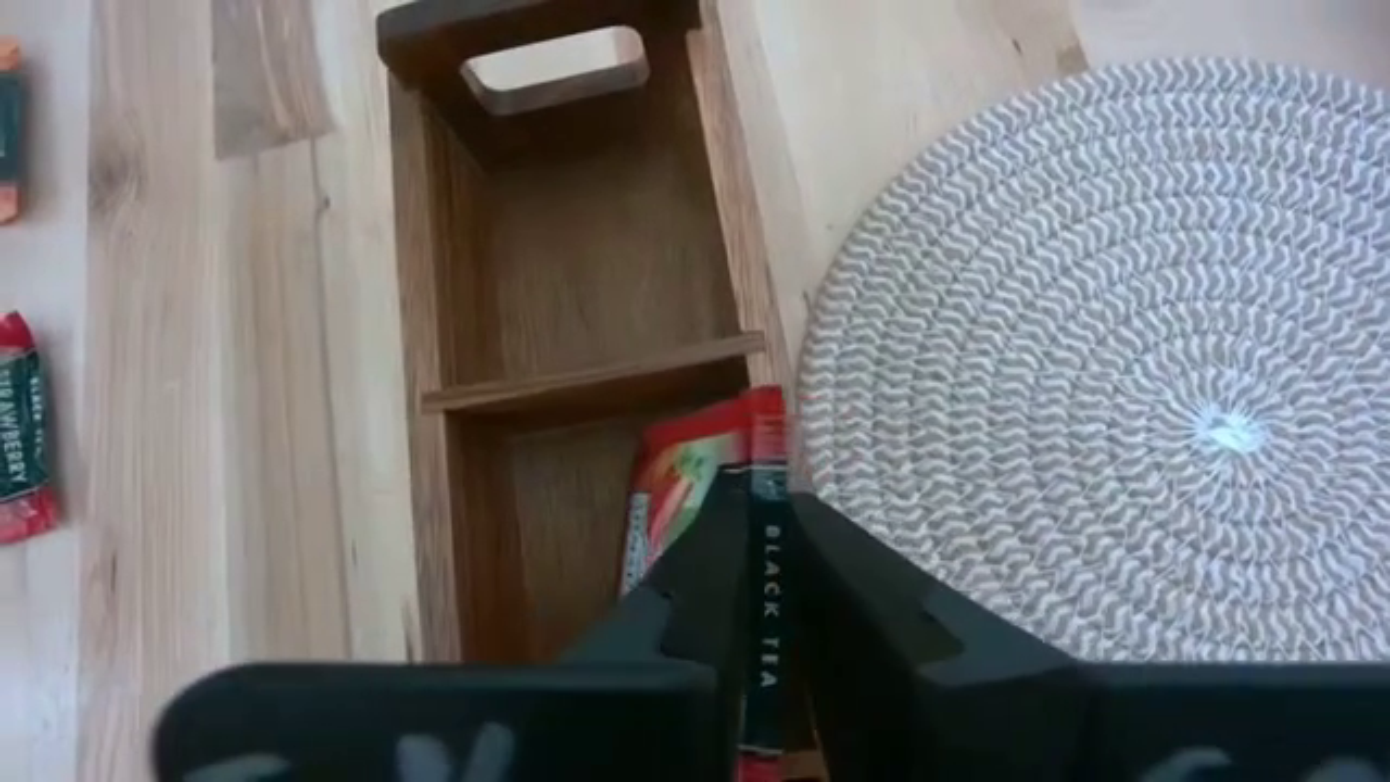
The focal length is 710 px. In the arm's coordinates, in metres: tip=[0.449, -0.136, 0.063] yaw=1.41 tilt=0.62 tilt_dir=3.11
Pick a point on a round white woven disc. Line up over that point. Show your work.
Round white woven disc: at (1097, 357)
Going straight down, the gripper lands at: (765, 539)
Error right in the picture ~ 0.082 m
Error up in the picture ~ 0.043 m
Picture right, in the arm's axes = (cos(yaw), sin(yaw)) = (cos(1.41), sin(1.41)) = (0.160, 0.987)
Picture up, in the arm's axes = (-sin(yaw), cos(yaw)) = (-0.987, 0.160)
Move = error right * picture right + error up * picture up = 0.082 * (0.160, 0.987) + 0.043 * (-0.987, 0.160) = (-0.029, 0.088) m
Target = tip + move = (0.449, -0.136) + (-0.029, 0.088) = (0.420, -0.048) m
Length of the move = sqrt((-0.029)**2 + 0.088**2) = 0.093 m
Lined up to begin with (within 0.02 m)? 0.093 >= 0.02, so no
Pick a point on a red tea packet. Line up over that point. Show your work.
Red tea packet: at (27, 489)
Going straight down, the gripper lands at: (765, 539)
Error right in the picture ~ -0.209 m
Error up in the picture ~ 0.014 m
Picture right, in the arm's axes = (cos(yaw), sin(yaw)) = (cos(1.41), sin(1.41)) = (0.160, 0.987)
Picture up, in the arm's axes = (-sin(yaw), cos(yaw)) = (-0.987, 0.160)
Move = error right * picture right + error up * picture up = -0.209 * (0.160, 0.987) + 0.014 * (-0.987, 0.160) = (-0.047, -0.204) m
Target = tip + move = (0.449, -0.136) + (-0.047, -0.204) = (0.402, -0.340) m
Length of the move = sqrt((-0.047)**2 + (-0.204)**2) = 0.209 m
Lined up to begin with (within 0.02 m)? 0.209 >= 0.02, so no
